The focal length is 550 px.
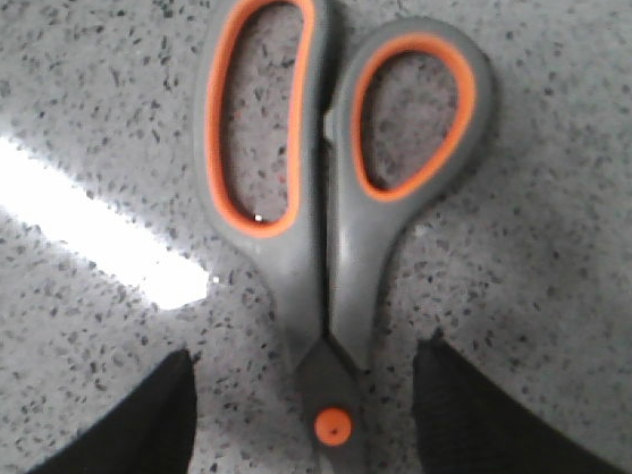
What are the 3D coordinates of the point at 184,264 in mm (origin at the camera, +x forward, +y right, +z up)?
(157, -37, -8)

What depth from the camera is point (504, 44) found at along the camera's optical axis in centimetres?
15.6

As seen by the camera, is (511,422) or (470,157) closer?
(511,422)

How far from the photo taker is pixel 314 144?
148 millimetres

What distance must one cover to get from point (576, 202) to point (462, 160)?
38mm

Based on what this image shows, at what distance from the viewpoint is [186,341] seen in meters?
0.158

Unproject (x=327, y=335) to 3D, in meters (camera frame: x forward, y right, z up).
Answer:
(0.153, 0.003, -0.027)

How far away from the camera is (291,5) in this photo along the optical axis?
15.4 centimetres

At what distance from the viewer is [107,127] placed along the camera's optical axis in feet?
0.507

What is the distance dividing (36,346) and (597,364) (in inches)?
6.24

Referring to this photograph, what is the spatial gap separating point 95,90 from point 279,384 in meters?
0.097

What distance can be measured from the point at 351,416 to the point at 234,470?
38 mm

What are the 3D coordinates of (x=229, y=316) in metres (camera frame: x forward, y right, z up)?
(0.158, -0.025, -0.023)

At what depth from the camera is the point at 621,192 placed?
158 mm

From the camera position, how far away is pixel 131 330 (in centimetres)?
15.7

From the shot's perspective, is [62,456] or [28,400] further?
[28,400]

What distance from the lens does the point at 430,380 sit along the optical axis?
0.104m

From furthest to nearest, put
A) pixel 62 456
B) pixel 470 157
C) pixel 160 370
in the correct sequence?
pixel 470 157 → pixel 160 370 → pixel 62 456

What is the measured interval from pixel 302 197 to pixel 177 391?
2.63 inches

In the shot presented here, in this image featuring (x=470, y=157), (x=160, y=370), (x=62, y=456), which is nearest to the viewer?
(x=62, y=456)

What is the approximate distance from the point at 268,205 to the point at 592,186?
3.59 inches

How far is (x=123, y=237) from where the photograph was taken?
0.156 metres

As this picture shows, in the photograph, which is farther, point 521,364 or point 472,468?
point 521,364
